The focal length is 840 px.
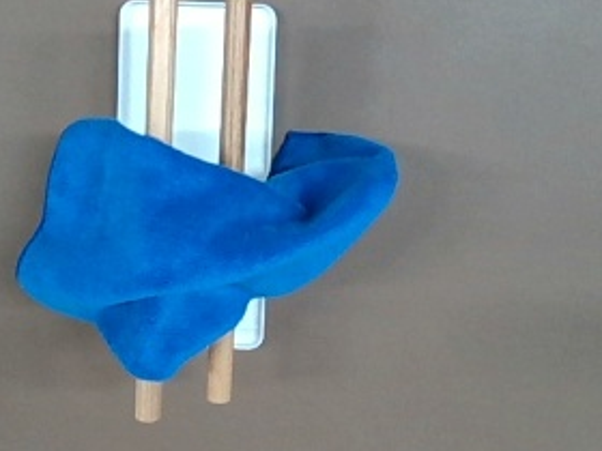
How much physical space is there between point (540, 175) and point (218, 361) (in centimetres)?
26.9

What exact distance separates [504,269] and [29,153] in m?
0.345

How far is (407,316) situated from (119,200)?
259mm

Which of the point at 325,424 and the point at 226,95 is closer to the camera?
the point at 226,95

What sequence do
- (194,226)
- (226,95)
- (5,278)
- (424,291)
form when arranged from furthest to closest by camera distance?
(424,291) → (5,278) → (226,95) → (194,226)

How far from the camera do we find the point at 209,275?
428mm

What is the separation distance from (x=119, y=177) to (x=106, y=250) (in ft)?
0.132

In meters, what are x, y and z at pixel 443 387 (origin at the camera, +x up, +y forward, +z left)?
(-0.117, 0.629, -0.101)

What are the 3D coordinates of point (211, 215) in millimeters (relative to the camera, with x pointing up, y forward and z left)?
(5, 435, 47)

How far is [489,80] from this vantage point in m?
0.590

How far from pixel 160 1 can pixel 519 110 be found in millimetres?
286

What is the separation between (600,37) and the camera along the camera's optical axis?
0.594 metres

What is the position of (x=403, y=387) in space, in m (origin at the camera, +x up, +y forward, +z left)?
(-0.117, 0.625, -0.072)

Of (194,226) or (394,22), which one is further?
(394,22)

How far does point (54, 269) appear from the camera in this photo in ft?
1.527

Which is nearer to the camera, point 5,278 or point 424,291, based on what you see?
point 5,278

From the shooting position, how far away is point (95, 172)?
44.9 centimetres

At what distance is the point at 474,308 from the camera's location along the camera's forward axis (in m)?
0.620

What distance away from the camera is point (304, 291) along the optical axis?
602 mm

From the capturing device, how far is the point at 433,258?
609mm

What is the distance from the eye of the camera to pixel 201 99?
1.581 feet

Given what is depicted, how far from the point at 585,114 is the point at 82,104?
34.9cm

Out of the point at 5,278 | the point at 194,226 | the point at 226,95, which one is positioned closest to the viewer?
the point at 194,226
